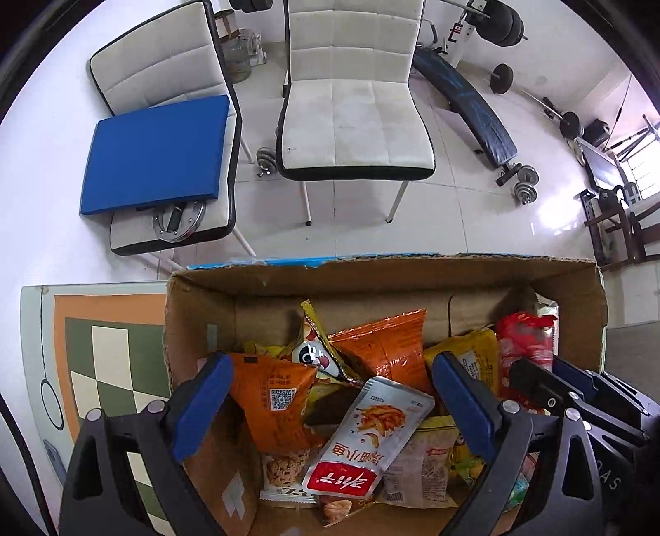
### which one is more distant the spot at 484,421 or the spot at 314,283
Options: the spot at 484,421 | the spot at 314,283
the spot at 314,283

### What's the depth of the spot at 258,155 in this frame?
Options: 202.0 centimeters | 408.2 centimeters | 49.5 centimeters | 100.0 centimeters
100.0 centimeters

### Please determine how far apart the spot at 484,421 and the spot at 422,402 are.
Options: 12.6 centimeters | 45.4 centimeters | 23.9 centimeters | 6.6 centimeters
12.6 centimeters

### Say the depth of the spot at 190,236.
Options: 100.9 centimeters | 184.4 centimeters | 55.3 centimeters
55.3 centimeters

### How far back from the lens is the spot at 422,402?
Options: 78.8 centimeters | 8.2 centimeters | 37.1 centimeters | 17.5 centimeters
17.5 centimeters

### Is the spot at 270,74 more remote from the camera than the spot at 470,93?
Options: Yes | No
Yes

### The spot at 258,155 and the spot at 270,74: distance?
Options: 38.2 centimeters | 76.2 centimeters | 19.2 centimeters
76.2 centimeters

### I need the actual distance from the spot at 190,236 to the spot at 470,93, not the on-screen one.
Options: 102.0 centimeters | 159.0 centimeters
159.0 centimeters

